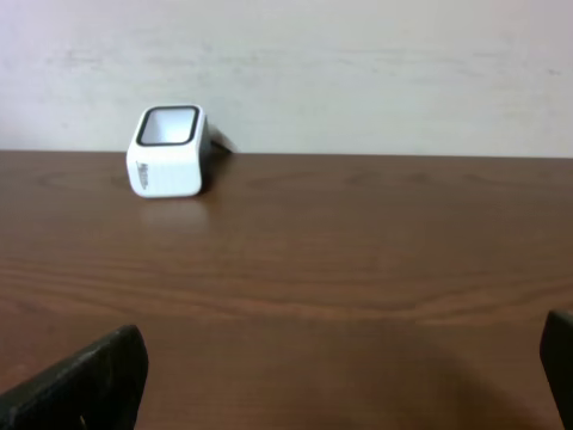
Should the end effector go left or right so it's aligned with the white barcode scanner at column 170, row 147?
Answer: left
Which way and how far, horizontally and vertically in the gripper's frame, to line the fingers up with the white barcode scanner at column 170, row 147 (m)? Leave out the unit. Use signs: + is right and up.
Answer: (-0.203, -0.051)
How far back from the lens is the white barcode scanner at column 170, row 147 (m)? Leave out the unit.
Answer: 0.468
